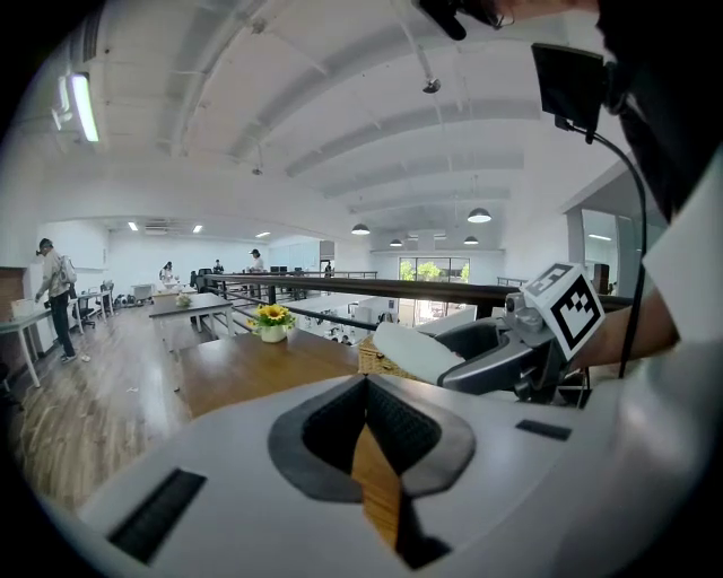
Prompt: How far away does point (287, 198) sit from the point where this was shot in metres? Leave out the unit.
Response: 4.06

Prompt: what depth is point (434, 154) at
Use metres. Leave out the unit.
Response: 2.93

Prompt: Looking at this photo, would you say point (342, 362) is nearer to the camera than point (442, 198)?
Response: Yes

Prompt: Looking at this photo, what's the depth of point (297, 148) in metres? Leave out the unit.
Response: 2.90

